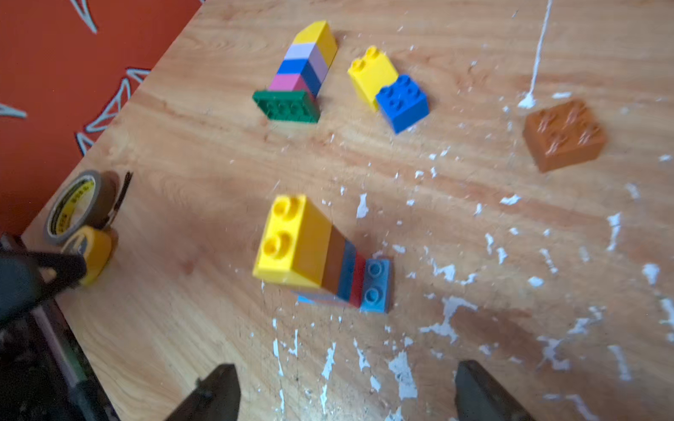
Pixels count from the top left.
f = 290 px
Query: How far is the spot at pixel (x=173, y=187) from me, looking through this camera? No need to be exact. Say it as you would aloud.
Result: Three hundred thirty-five millimetres
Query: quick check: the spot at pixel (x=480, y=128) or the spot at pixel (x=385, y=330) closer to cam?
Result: The spot at pixel (x=385, y=330)
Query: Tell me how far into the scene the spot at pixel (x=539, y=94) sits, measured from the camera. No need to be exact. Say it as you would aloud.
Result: Two hundred six millimetres
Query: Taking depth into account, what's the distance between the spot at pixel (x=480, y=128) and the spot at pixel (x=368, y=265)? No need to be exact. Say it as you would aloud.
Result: One hundred twenty-nine millimetres
